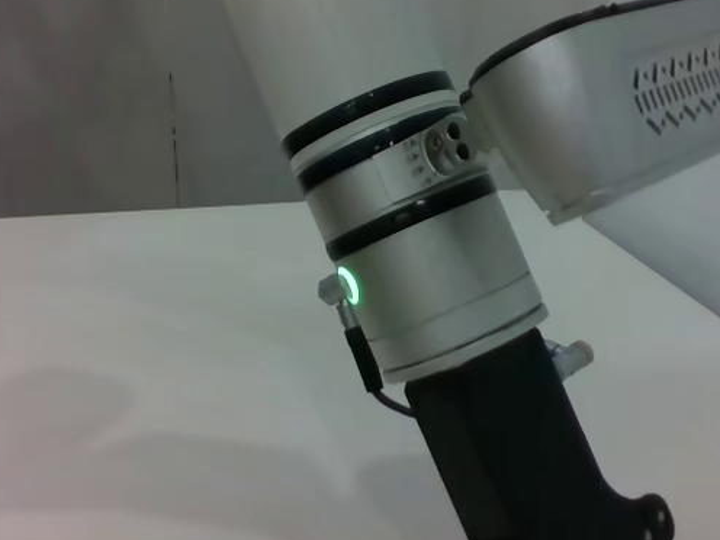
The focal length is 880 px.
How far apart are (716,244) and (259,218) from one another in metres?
0.365

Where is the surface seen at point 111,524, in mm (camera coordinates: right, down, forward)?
(-110, 114, 401)

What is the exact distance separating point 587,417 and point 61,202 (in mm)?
1370

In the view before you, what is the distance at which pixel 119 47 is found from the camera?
1567 millimetres

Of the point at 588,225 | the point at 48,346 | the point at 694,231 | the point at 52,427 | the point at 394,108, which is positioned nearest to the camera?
the point at 394,108

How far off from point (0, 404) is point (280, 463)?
154 millimetres

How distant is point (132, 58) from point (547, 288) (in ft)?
3.733

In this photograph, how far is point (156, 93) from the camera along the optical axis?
161.7cm

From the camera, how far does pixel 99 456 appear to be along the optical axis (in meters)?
0.444

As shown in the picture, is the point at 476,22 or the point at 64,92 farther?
the point at 64,92

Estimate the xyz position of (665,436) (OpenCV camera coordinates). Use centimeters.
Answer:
(17.4, 9.5, 49.5)

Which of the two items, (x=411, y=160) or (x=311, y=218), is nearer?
(x=411, y=160)

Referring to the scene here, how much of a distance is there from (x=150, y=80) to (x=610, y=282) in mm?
1145

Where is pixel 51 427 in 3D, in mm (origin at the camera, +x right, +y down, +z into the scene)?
(-157, 81, 462)

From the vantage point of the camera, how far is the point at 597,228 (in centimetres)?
82.9

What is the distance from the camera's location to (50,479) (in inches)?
16.75

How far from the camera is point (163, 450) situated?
1.478 ft

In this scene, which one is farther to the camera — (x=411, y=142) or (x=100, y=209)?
(x=100, y=209)

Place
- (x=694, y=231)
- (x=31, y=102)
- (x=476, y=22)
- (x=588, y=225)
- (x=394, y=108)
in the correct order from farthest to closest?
(x=31, y=102) > (x=476, y=22) > (x=588, y=225) > (x=694, y=231) > (x=394, y=108)

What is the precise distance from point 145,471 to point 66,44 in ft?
4.188

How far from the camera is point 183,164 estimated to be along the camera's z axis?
1686mm

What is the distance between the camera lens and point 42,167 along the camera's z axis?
1636mm

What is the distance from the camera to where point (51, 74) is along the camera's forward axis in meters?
1.565
